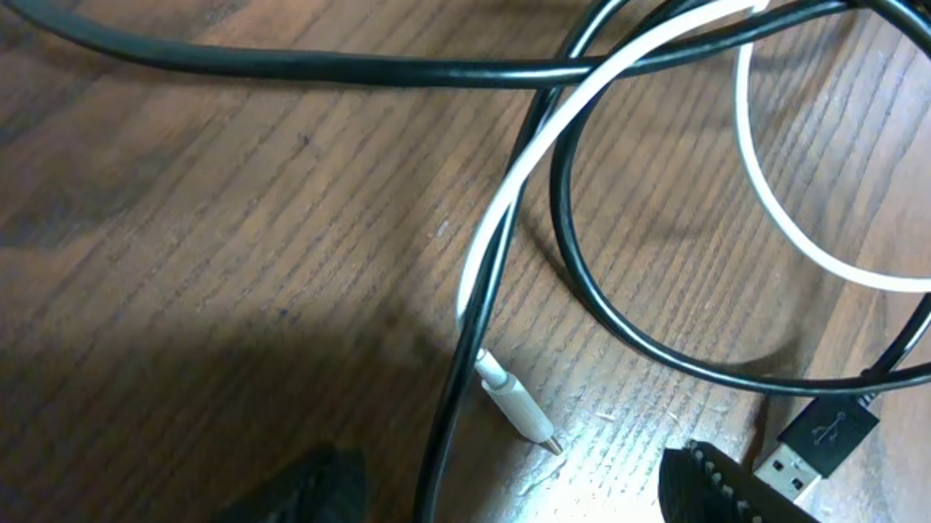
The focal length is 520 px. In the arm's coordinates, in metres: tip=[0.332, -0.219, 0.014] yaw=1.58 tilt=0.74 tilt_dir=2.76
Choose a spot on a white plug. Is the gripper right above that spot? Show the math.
White plug: pixel (503, 386)
Spot straight below the gripper: (477, 459)
Error right in the image ≈ 0.004 m
Error up in the image ≈ 0.016 m
Image right, in the arm's axes = (cos(yaw), sin(yaw)) = (cos(1.58), sin(1.58)) = (-0.009, 1.000)
Image up, in the arm's axes = (-sin(yaw), cos(yaw)) = (-1.000, -0.009)
Move = error right × image right + error up × image up = 0.004 × (-0.009, 1.000) + 0.016 × (-1.000, -0.009) = (-0.016, 0.004) m
New position = tip + move = (0.332, -0.219) + (-0.016, 0.004) = (0.316, -0.215) m
Length of the move = √((-0.016)² + 0.004²) = 0.016 m
Lined up (within 0.02 m)? 0.016 < 0.02, so yes
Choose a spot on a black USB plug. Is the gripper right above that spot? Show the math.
Black USB plug: pixel (834, 424)
Spot straight below the gripper: (477, 459)
Error right in the image ≈ 0.089 m
Error up in the image ≈ 0.007 m
Image right, in the arm's axes = (cos(yaw), sin(yaw)) = (cos(1.58), sin(1.58)) = (-0.009, 1.000)
Image up, in the arm's axes = (-sin(yaw), cos(yaw)) = (-1.000, -0.009)
Move = error right × image right + error up × image up = 0.089 × (-0.009, 1.000) + 0.007 × (-1.000, -0.009) = (-0.008, 0.089) m
New position = tip + move = (0.332, -0.219) + (-0.008, 0.089) = (0.324, -0.130) m
Length of the move = √((-0.008)² + 0.089²) = 0.089 m
Lined up (within 0.02 m)? 0.089 ≥ 0.02, so no
